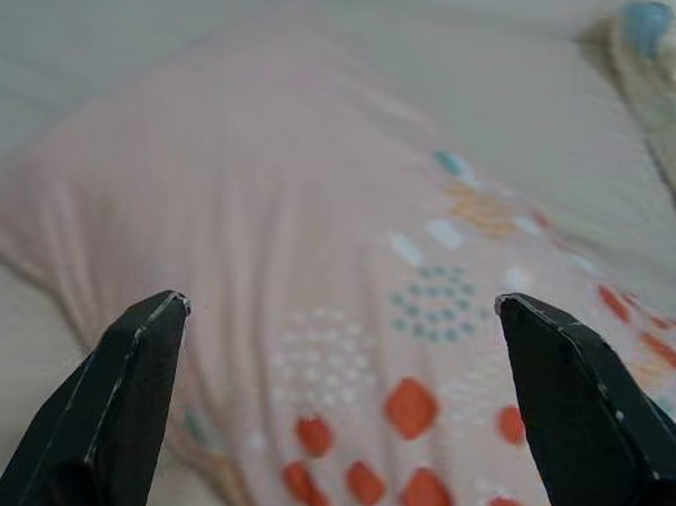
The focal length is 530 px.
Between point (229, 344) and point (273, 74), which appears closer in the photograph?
point (229, 344)

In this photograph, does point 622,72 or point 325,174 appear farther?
point 622,72

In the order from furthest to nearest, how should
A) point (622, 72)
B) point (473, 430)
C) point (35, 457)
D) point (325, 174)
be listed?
point (622, 72)
point (325, 174)
point (473, 430)
point (35, 457)

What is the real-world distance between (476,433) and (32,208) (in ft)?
1.069

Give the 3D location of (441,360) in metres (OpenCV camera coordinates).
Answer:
(0.057, 0.060, 0.299)

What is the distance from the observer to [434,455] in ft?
0.927

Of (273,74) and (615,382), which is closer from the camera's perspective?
(615,382)

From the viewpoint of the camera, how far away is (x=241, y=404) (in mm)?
301

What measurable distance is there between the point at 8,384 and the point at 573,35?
90.1 cm

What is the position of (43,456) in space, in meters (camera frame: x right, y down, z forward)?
(-0.037, 0.026, 0.065)

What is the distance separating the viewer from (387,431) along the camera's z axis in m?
0.286

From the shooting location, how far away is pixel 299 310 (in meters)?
0.305

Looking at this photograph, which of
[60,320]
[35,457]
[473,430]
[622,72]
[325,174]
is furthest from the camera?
[622,72]

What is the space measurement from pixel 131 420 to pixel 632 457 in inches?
2.77

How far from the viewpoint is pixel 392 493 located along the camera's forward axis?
0.282 m

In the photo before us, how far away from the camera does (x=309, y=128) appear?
0.366 metres

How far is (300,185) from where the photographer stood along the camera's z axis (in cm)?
33.8

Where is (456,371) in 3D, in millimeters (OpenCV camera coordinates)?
(66, 66, 298)

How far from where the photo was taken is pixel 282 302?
306mm

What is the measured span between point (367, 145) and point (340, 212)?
0.067 m

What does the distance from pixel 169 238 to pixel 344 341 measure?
0.125 meters

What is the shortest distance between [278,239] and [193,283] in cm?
5.7

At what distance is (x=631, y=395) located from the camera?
7.8 cm
